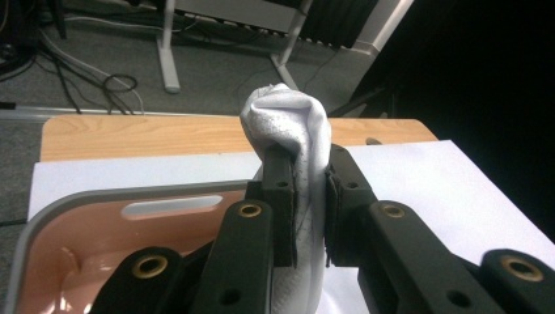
**Question:** depth from camera for the bunched white cloth at pixel x=288, y=110
Measure in mm. Number only.
**Answer:** 101

**Question:** Distance of the bunched white cloth at pixel x=288, y=110 relative to the spot at pixel x=327, y=276 in mm? Number only.
**Answer:** 279

**Question:** Please determine how far apart the spot at pixel x=81, y=35 and the spot at pixel x=436, y=45 are. Measure in mm. Number only.
**Answer:** 1773

**Question:** Estimate the distance from the camera to the spot at pixel x=314, y=43. Measure in mm. Number only.
**Answer:** 2501

**Question:** does the camera sit more than 100 millimeters from the spot at pixel x=53, y=272
Answer yes or no.
**Answer:** yes

